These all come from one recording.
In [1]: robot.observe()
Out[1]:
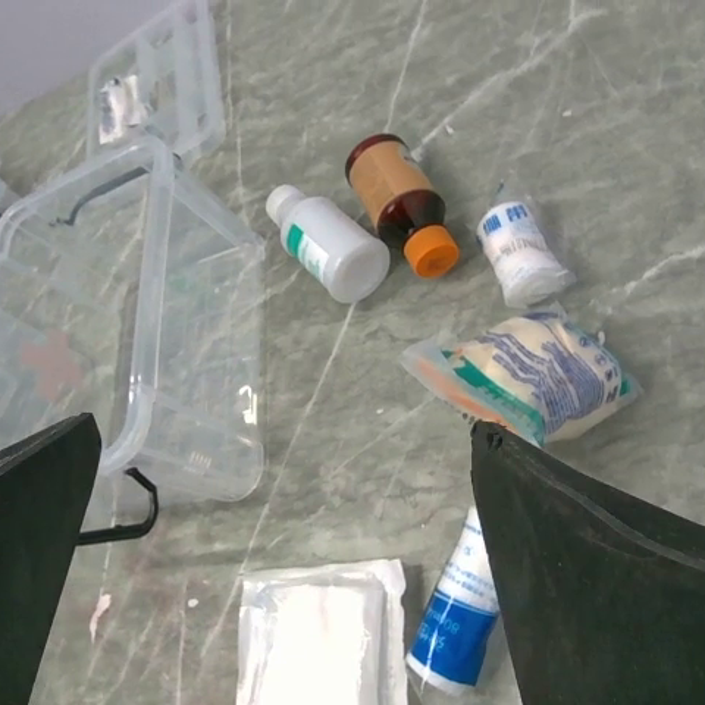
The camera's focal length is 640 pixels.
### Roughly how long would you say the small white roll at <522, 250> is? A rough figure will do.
Approximately 60 millimeters

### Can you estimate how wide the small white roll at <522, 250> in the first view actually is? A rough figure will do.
Approximately 32 millimeters

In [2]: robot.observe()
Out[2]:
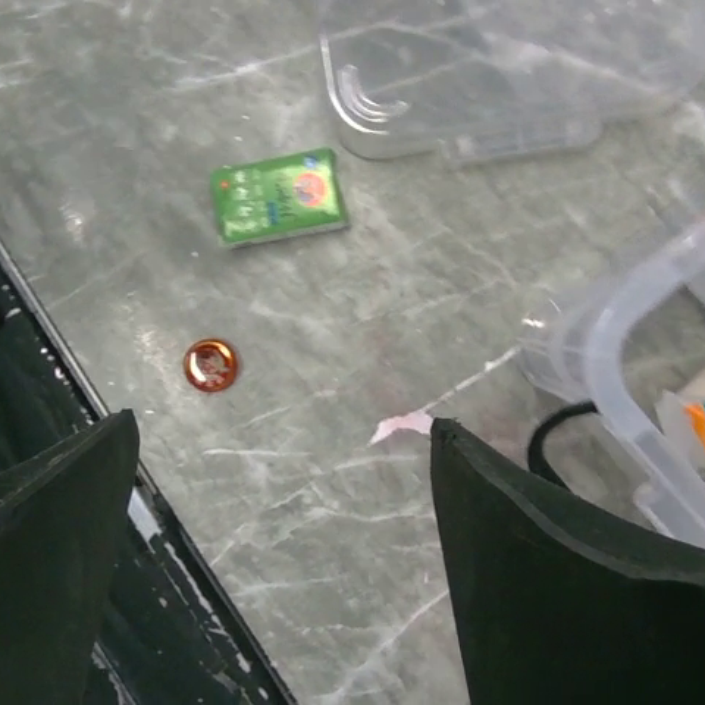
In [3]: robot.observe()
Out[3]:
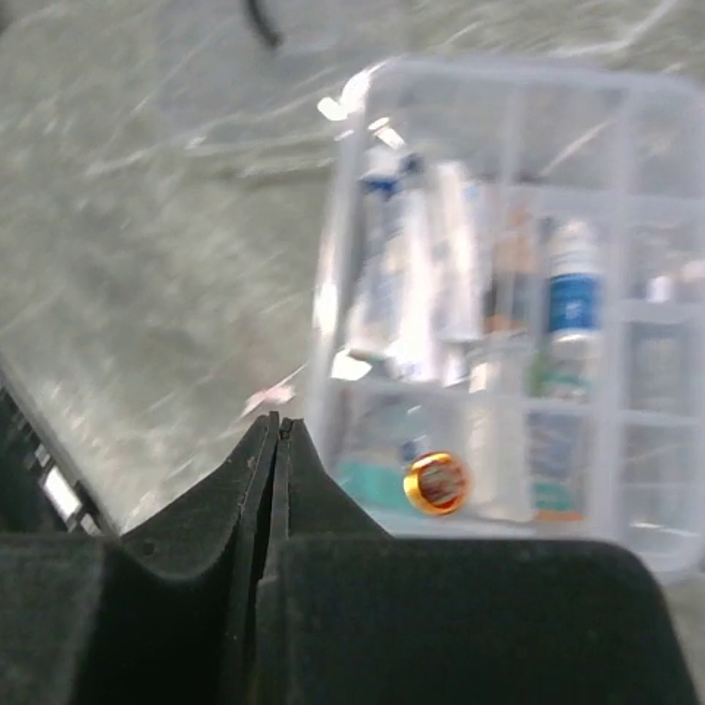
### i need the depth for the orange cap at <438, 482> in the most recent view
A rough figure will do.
Approximately 265 millimeters

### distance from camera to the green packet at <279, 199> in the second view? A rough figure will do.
Approximately 289 millimeters

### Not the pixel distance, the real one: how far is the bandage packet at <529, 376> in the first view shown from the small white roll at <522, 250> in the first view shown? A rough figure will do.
Approximately 82 millimeters

